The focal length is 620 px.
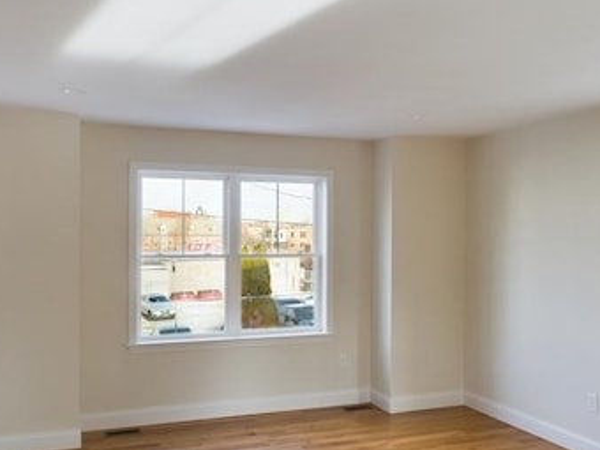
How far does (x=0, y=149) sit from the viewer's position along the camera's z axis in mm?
4136

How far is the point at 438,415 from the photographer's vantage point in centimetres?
521

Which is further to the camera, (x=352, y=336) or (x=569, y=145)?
(x=352, y=336)

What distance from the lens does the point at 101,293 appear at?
4666 millimetres

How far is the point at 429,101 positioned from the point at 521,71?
781 millimetres

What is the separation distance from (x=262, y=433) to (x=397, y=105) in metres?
2.61

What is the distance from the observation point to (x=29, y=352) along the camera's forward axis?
4191mm

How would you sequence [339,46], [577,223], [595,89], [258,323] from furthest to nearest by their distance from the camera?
[258,323] → [577,223] → [595,89] → [339,46]

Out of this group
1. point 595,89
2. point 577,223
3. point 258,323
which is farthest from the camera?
point 258,323

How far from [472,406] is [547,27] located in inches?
148

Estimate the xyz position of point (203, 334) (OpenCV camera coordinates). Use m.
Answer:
(-0.81, 0.91, 5.09)

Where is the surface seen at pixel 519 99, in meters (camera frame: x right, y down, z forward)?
(1.36, -0.78, 3.92)

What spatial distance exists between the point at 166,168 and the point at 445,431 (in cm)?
300

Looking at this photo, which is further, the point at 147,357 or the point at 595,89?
the point at 147,357

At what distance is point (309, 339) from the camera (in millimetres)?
5367

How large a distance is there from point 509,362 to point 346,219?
1783 mm

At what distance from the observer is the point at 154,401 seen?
4.82m

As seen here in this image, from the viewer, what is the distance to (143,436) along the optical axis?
454 cm

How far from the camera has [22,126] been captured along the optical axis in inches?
165

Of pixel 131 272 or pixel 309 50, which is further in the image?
pixel 131 272

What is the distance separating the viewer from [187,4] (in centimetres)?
229

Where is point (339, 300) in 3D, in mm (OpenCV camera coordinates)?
(345, 679, 5500)

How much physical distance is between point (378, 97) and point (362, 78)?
486mm
